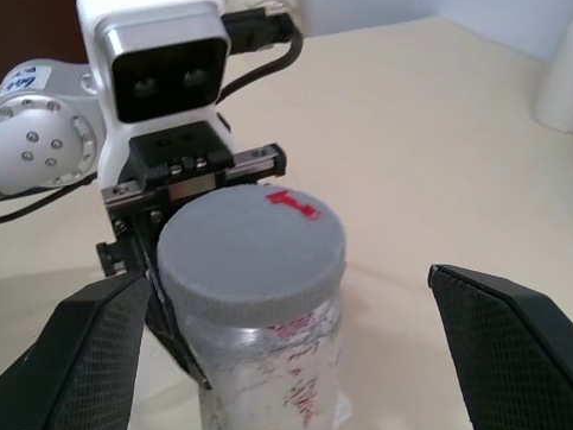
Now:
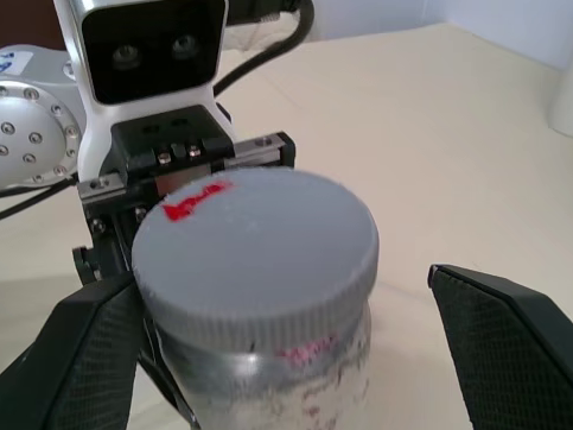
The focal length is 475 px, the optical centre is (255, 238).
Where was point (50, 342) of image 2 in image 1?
on the gripper
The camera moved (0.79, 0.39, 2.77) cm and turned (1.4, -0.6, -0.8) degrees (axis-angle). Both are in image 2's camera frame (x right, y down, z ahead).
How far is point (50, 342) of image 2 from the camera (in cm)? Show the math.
In image 1: it moves with the camera, so can't triangulate
Depth ≈ 6.9 cm
